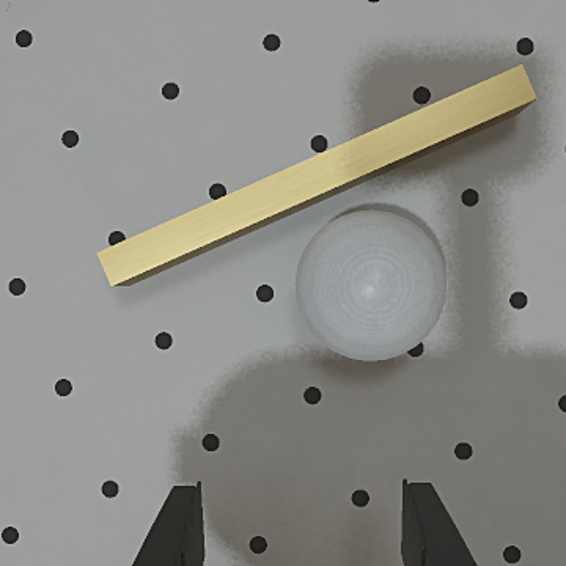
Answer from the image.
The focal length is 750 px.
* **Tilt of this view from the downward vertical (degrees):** 3
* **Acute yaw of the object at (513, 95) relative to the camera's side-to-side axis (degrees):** 24
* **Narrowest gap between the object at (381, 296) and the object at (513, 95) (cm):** 0.8
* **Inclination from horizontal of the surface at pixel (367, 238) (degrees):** 37
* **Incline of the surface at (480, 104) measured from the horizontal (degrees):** 0
